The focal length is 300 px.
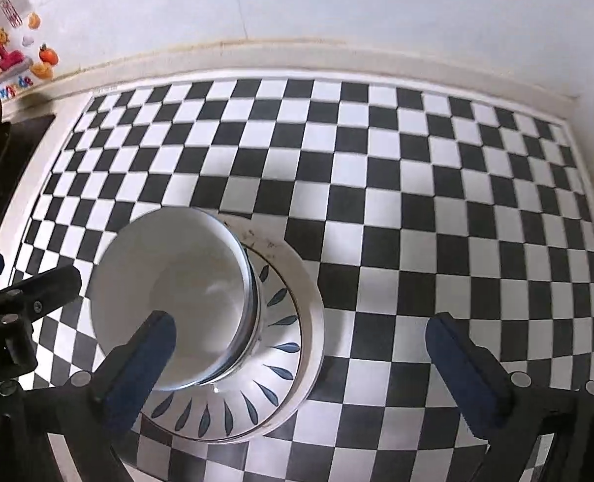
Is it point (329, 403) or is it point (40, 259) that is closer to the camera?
point (329, 403)

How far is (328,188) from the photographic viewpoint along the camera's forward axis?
31.4 cm

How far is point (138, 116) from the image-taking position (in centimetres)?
39.8

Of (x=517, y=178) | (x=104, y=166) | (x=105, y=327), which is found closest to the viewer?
(x=105, y=327)

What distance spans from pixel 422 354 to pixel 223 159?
301 mm

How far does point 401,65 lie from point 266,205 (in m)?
0.280

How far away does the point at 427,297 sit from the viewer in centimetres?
26.5

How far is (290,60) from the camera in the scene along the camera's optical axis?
0.387m

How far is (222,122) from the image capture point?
366 mm

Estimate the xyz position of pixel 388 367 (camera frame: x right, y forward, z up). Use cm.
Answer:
(8.2, 24.8, -11.5)

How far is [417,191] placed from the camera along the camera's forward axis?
11.93 inches

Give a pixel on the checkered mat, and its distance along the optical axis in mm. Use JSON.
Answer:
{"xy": [400, 189], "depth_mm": 306}

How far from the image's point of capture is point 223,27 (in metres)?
0.354

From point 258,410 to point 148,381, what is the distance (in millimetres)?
160

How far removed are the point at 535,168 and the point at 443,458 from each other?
14.06 inches

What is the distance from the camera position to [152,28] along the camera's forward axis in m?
0.352

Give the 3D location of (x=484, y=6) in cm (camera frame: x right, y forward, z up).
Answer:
(23.6, 23.5, 28.8)

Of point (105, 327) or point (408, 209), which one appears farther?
point (408, 209)
